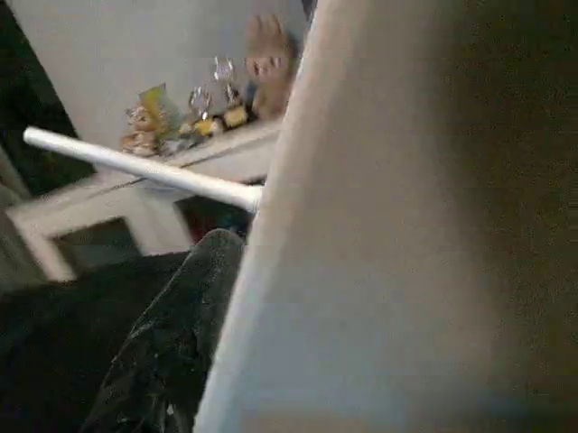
Q1. Could you check if the surface at (200, 133) is closer to the camera than 100 cm? Yes or no?
A1. Yes

